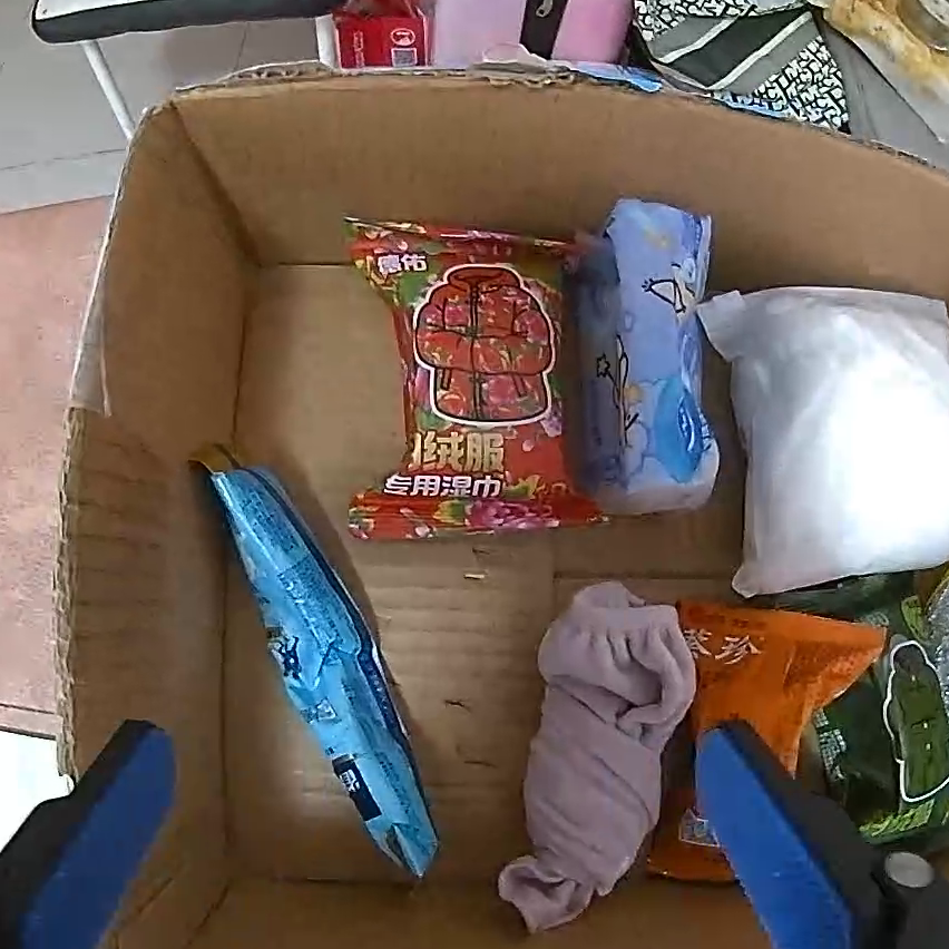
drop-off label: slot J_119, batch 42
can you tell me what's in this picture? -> an open gripper is over a cardboard box holding several colourful plastic packs, a rolled-up cloth and a puffy white bag.
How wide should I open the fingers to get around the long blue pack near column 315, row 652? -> 3.6 cm
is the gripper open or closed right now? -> the gripper is open.
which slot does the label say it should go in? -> slot J_119
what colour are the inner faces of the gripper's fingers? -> blue
